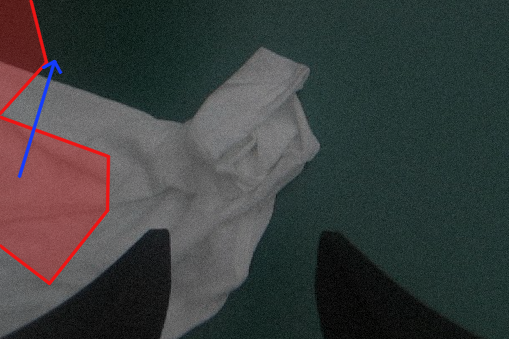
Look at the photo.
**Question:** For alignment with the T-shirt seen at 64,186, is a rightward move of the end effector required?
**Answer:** no

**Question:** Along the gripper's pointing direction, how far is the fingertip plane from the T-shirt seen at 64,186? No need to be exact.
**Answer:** 208 mm

